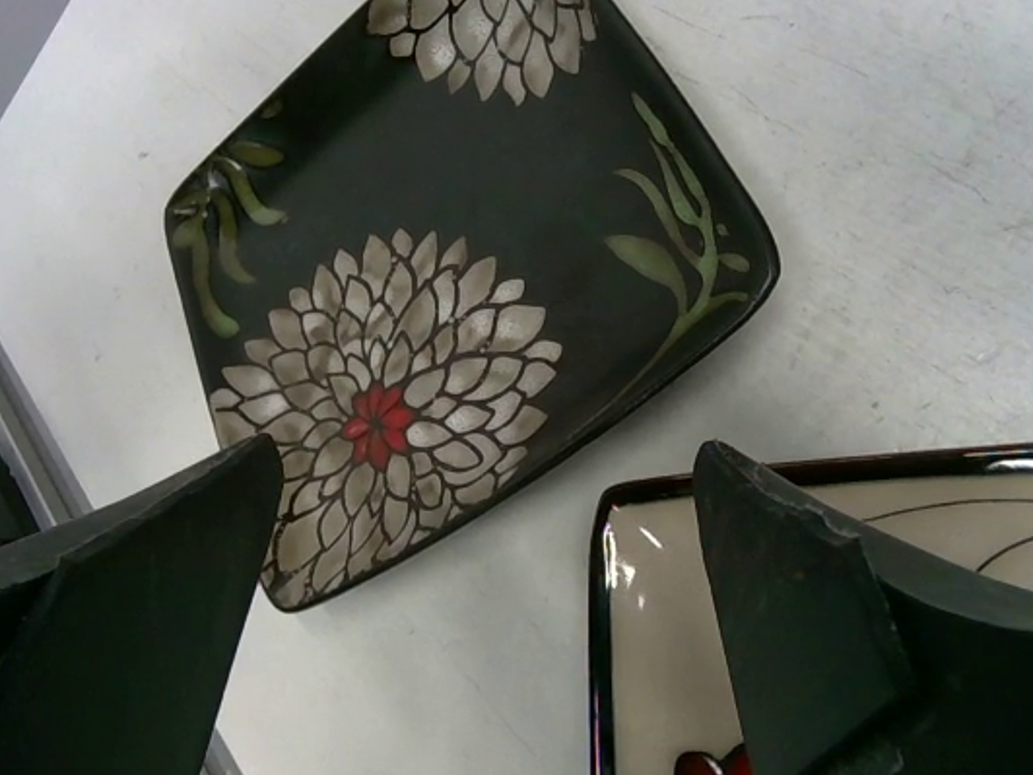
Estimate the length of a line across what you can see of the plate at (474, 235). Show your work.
Physical span ~ 19.5 cm
Opposite edges: (211, 407), (663, 71)
Span in pixels = sqrt((663 - 211)**2 + (407 - 71)**2) = 563 px
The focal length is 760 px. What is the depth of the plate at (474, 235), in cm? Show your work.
Distance from the camera = focal length * physical span / span in pixels = 760 * 19.5 / 563 = 26.3 cm
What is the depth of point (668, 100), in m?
0.214
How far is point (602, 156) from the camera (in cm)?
23.7
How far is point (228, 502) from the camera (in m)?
0.123
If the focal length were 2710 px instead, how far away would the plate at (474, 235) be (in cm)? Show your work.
Distance from the camera = focal length * physical span / span in pixels = 2710 * 19.5 / 563 = 93.9 cm
